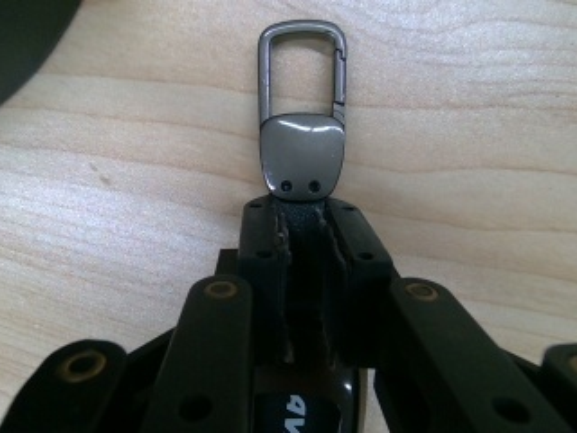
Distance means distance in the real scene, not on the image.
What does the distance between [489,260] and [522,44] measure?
5.7 cm

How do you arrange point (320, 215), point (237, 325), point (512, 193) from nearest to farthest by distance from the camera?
point (237, 325) < point (320, 215) < point (512, 193)

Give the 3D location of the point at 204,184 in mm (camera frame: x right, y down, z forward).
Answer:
(-23, -9, 105)

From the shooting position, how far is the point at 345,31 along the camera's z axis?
3.86 inches

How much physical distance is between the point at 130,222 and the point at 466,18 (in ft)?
0.33

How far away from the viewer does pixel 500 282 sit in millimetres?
116

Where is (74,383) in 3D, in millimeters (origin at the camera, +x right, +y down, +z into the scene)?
(-29, 23, 52)

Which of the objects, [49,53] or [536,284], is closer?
[49,53]

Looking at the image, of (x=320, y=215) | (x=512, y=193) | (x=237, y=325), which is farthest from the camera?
(x=512, y=193)

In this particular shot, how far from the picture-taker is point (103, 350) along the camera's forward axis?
0.06 meters

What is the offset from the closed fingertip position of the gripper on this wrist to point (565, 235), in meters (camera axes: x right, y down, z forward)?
(0.075, -0.001, 0.001)

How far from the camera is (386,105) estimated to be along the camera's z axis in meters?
0.10

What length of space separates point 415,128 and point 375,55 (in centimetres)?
2.2

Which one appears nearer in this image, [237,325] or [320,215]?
[237,325]

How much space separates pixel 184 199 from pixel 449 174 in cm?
7.2

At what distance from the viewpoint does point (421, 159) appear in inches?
4.20

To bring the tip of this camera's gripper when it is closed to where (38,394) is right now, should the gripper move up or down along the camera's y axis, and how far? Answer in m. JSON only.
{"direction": "down", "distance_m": 0.017}

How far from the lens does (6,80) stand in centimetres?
8.9

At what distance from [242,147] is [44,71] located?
54 mm

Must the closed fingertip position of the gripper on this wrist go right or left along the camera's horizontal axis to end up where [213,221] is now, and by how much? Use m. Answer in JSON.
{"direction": "left", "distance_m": 0.023}

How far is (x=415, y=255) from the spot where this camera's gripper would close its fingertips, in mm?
34

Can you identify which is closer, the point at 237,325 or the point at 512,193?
the point at 237,325

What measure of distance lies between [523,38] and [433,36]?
23 mm

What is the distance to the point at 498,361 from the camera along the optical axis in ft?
0.18

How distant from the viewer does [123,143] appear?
101 millimetres

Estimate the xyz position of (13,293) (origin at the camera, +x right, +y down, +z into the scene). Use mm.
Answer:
(-80, 22, 108)

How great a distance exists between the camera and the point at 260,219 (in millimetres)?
81
